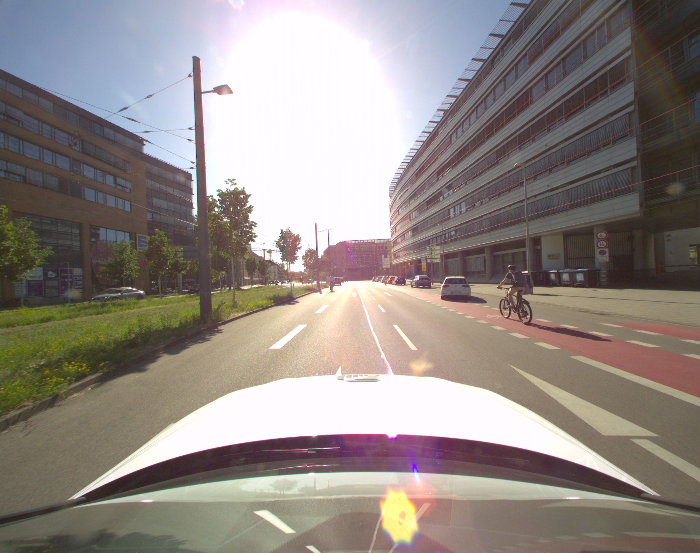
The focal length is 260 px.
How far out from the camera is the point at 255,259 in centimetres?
4656

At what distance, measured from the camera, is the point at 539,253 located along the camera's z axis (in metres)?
23.9

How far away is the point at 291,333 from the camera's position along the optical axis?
7320mm

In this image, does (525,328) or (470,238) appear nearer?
(525,328)

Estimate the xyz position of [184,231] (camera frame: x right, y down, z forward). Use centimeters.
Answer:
(-3722, -929, 5729)

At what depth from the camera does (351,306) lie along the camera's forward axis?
45.1 ft

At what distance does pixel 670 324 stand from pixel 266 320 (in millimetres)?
12326

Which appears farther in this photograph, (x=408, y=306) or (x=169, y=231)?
(x=169, y=231)

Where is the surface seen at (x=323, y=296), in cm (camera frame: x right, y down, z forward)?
(-249, 168, 2067)

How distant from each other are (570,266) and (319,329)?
82.2 ft

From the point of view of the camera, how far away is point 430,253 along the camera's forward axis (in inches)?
1429

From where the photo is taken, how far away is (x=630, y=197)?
1577cm

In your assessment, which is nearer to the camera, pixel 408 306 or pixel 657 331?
pixel 657 331

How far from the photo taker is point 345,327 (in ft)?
26.3

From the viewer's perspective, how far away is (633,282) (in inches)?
768

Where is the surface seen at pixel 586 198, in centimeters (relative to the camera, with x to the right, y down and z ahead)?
(1620, -530, 1829)

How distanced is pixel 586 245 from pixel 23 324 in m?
37.0

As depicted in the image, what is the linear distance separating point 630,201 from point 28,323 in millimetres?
32738

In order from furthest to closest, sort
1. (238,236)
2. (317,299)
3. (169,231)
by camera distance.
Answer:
(169,231), (317,299), (238,236)

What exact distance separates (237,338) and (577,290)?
64.4ft

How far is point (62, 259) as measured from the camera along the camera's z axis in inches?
1316

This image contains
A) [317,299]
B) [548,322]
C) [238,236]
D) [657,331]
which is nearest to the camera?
[657,331]

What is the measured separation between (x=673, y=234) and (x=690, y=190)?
26960mm
